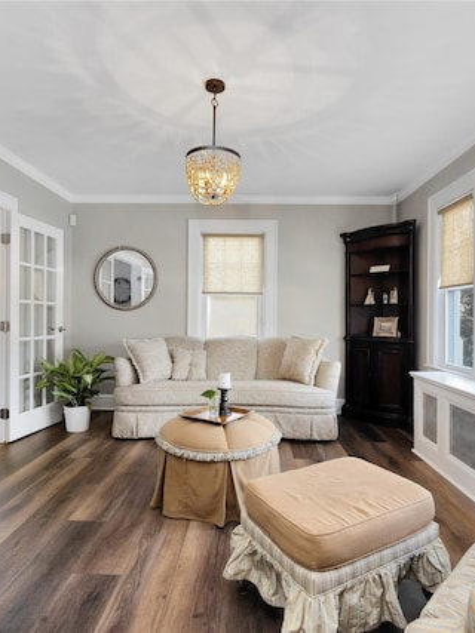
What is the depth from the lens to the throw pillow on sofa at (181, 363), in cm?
416.8
